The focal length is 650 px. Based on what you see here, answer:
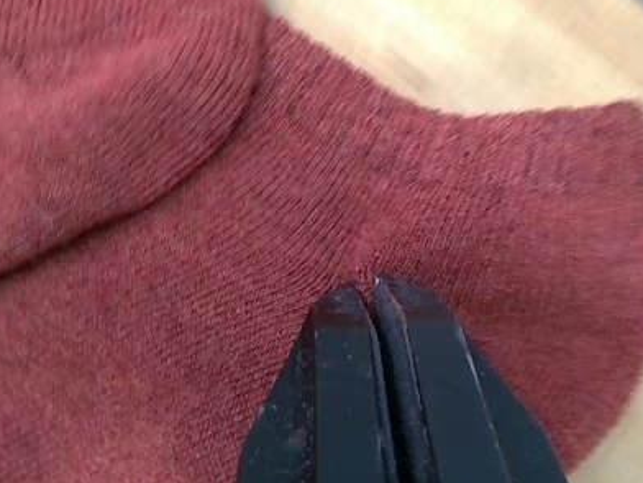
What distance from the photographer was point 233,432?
0.305 ft

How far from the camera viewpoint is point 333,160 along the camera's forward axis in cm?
10.7

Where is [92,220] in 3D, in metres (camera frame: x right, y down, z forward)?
(-0.034, -0.003, 0.096)

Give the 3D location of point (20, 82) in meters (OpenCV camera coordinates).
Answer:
(-0.047, -0.025, 0.098)

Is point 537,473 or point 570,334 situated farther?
point 570,334

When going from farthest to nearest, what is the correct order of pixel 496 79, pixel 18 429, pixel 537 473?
pixel 496 79 → pixel 18 429 → pixel 537 473

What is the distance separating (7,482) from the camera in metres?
0.087

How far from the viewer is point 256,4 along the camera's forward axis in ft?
0.355

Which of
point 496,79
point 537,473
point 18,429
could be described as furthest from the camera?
point 496,79

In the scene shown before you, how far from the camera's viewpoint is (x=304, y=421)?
6.8cm

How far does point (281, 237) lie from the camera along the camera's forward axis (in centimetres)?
10.3

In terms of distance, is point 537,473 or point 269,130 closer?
point 537,473

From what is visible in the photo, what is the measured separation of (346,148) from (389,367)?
0.044 m

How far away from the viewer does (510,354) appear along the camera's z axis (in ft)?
0.334

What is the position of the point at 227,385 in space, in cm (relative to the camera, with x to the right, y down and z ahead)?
(-1.4, 2.1, 9.6)

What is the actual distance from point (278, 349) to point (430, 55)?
0.224ft

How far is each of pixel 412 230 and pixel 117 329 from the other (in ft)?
0.156

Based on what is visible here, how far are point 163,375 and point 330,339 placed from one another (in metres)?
0.032

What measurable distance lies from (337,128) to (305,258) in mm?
23

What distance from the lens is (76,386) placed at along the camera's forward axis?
92mm

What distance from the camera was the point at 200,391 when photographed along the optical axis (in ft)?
0.312
